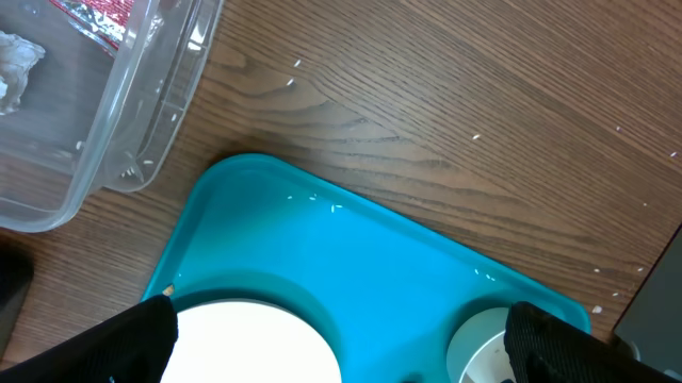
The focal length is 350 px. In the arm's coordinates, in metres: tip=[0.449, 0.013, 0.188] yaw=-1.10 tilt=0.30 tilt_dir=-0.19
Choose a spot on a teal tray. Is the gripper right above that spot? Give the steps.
Teal tray: at (285, 243)
Spot straight below the gripper: (296, 184)
Offset right in the picture: about -0.010 m
Offset up in the picture: about -0.050 m
Picture right, in the arm's axes = (cos(yaw), sin(yaw)) = (cos(-1.10), sin(-1.10)) = (0.454, -0.891)
Picture up, in the arm's axes = (-sin(yaw), cos(yaw)) = (0.891, 0.454)
Move = offset right * picture right + offset up * picture up = -0.010 * (0.454, -0.891) + (-0.050) * (0.891, 0.454) = (-0.049, -0.014) m
Target = tip + move = (0.449, 0.013) + (-0.049, -0.014) = (0.400, -0.001) m
Distance to move = sqrt((-0.049)^2 + (-0.014)^2) = 0.051 m
Lined up (within 0.02 m)? 0.051 >= 0.02, so no
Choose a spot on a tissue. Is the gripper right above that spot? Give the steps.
Tissue: at (22, 52)
Spot straight below the gripper: (296, 184)
Offset right in the picture: about -0.172 m
Offset up in the picture: about 0.091 m
Picture right, in the arm's axes = (cos(yaw), sin(yaw)) = (cos(-1.10), sin(-1.10)) = (0.454, -0.891)
Picture up, in the arm's axes = (-sin(yaw), cos(yaw)) = (0.891, 0.454)
Move = offset right * picture right + offset up * picture up = -0.172 * (0.454, -0.891) + 0.091 * (0.891, 0.454) = (0.003, 0.195) m
Target = tip + move = (0.449, 0.013) + (0.003, 0.195) = (0.452, 0.208) m
Distance to move = sqrt(0.003^2 + 0.195^2) = 0.195 m
Lined up (within 0.02 m)? 0.195 >= 0.02, so no
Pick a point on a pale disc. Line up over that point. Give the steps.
Pale disc: at (247, 344)
Spot straight below the gripper: (296, 184)
Offset right in the picture: about -0.043 m
Offset up in the picture: about -0.135 m
Picture right, in the arm's axes = (cos(yaw), sin(yaw)) = (cos(-1.10), sin(-1.10)) = (0.454, -0.891)
Picture up, in the arm's axes = (-sin(yaw), cos(yaw)) = (0.891, 0.454)
Move = offset right * picture right + offset up * picture up = -0.043 * (0.454, -0.891) + (-0.135) * (0.891, 0.454) = (-0.140, -0.023) m
Target = tip + move = (0.449, 0.013) + (-0.140, -0.023) = (0.309, -0.010) m
Distance to move = sqrt((-0.140)^2 + (-0.023)^2) = 0.142 m
Lined up already (within 0.02 m)? 0.142 >= 0.02, so no
